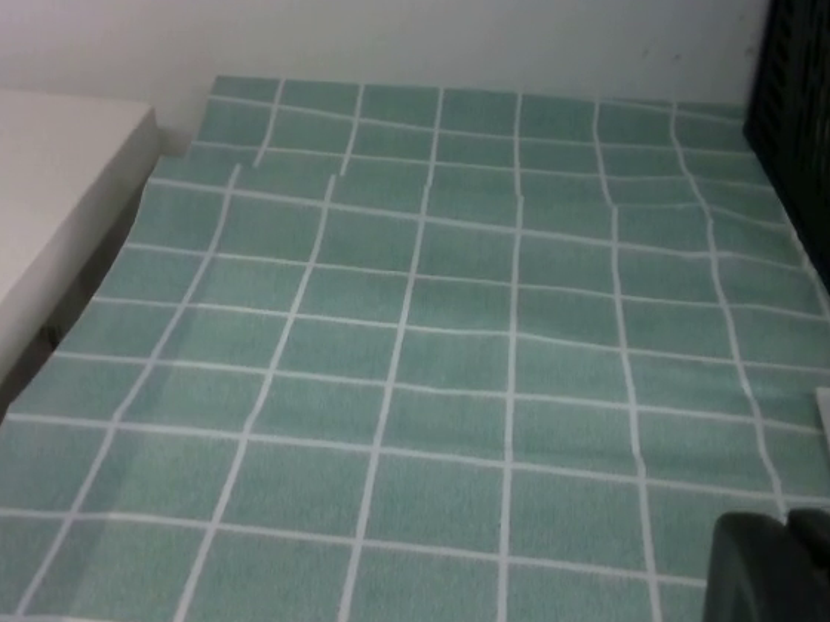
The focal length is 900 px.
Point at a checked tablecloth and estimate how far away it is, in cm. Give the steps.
Position in the image: (406, 372)
Endpoints: (29, 386), (813, 388)
Size in pixels = √((813 - 29)² + (388 - 386)²) = 784 px
Actual size ≈ 33.5 cm
Distance from the camera = focal length · actual size / size in pixels = 900 · 33.5 / 784 = 38.5 cm
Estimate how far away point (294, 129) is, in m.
0.55
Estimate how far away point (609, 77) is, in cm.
58.6
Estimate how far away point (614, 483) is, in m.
0.35
